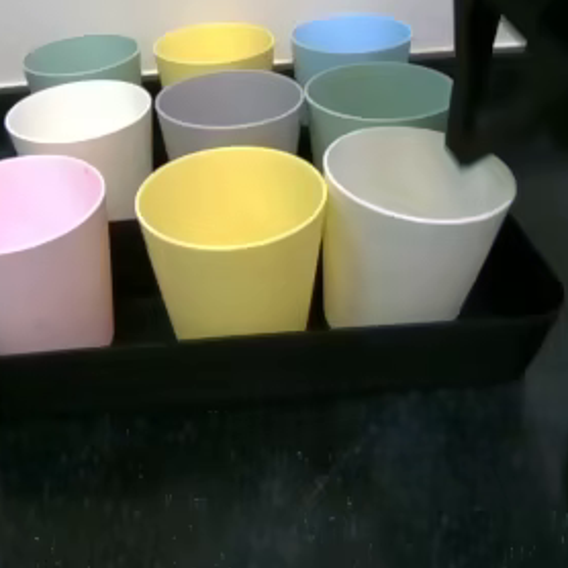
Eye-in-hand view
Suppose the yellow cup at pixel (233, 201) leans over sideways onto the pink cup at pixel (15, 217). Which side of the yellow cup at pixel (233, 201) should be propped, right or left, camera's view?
left

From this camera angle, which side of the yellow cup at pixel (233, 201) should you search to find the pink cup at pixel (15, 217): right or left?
left

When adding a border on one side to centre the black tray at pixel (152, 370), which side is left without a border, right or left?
right

